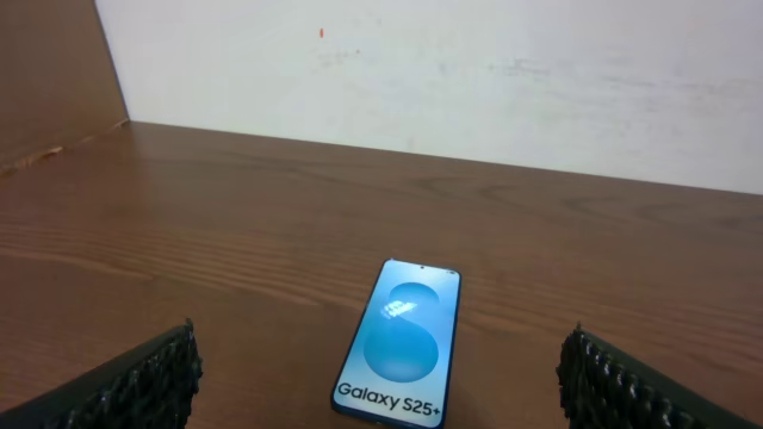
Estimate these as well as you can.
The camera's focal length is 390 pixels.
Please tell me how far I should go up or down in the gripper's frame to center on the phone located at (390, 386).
147mm down.
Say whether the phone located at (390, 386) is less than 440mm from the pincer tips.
Yes.
